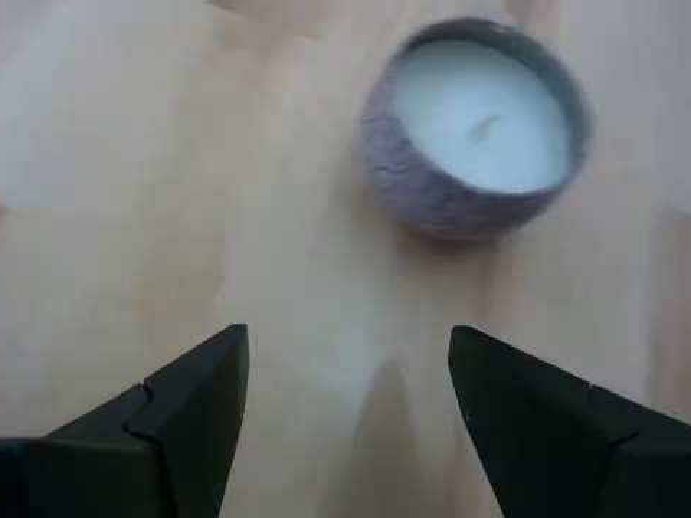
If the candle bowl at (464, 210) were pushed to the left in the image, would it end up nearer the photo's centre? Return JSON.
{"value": "yes"}
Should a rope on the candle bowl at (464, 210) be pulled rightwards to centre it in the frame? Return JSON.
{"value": "no"}
